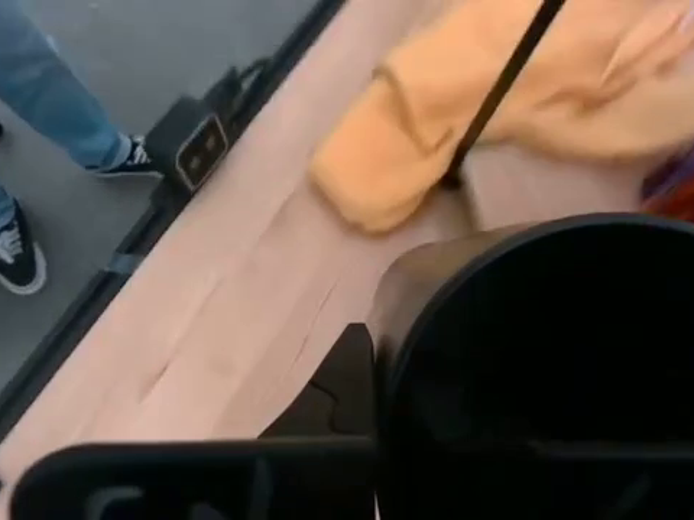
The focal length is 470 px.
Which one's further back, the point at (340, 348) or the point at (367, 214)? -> the point at (367, 214)
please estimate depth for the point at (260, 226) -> approx. 33.3 centimetres
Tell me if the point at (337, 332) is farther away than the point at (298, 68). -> no
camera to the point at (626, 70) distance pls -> approx. 35.7 centimetres
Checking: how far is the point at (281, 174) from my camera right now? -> approx. 34.6 centimetres
